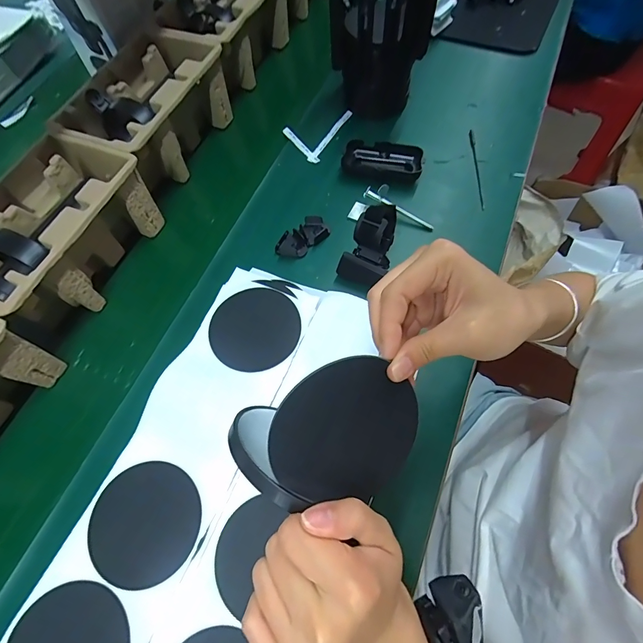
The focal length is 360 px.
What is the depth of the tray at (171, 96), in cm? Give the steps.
Opposite edges: (48, 128), (220, 47)
Physical size across the line of sight ~ 27.9 cm
Size in pixels = sqrt((220 - 48)**2 + (128 - 47)**2) = 190 px
Distance = focal length * physical size / size in pixels = 360 * 27.9 / 190 = 52.9 cm
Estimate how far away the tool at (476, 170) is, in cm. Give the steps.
Opposite edges: (470, 129), (483, 210)
Physical size across the line of sight ~ 11.4 cm
Size in pixels = sqrt((483 - 470)**2 + (210 - 129)**2) = 82 px
Distance = focal length * physical size / size in pixels = 360 * 11.4 / 82 = 50.0 cm
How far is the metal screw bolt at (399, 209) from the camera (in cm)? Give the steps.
Opposite edges: (365, 191), (433, 227)
Physical size across the line of sight ~ 10.1 cm
Size in pixels = sqrt((433 - 365)**2 + (227 - 191)**2) = 77 px
Distance = focal length * physical size / size in pixels = 360 * 10.1 / 77 = 47.2 cm
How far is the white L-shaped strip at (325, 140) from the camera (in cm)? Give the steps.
Opposite edges: (282, 132), (352, 114)
Physical size across the line of sight ~ 11.3 cm
Size in pixels = sqrt((352 - 282)**2 + (132 - 114)**2) = 72 px
Distance = focal length * physical size / size in pixels = 360 * 11.3 / 72 = 56.5 cm
